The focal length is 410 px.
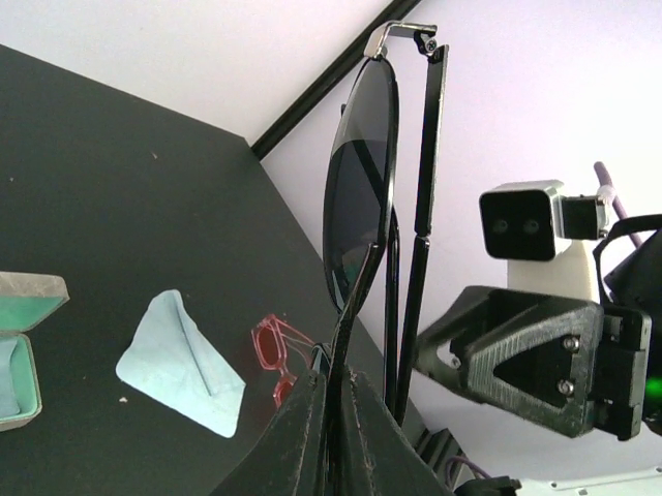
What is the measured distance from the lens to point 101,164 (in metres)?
0.51

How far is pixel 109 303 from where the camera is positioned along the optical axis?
39.3 centimetres

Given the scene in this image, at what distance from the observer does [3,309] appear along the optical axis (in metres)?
0.26

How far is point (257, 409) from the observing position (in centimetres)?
45.3

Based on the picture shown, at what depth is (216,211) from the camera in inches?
25.27

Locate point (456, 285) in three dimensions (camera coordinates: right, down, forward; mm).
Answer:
(238, 66, 778)

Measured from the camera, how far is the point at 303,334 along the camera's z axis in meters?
0.61

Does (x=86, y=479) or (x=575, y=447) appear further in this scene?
(x=575, y=447)

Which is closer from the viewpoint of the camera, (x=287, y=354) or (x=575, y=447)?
(x=287, y=354)

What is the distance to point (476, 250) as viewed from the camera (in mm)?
763

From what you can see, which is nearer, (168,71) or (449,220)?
(168,71)

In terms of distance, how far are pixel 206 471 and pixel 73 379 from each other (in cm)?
14.0

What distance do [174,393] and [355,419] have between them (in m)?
0.37

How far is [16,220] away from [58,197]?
6.0cm

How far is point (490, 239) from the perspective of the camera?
24.5 cm

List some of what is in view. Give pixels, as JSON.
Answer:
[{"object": "black sunglasses", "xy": [356, 196]}]

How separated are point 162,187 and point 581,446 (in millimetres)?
793

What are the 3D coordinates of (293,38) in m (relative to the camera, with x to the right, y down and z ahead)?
(-0.073, -0.398, 0.756)
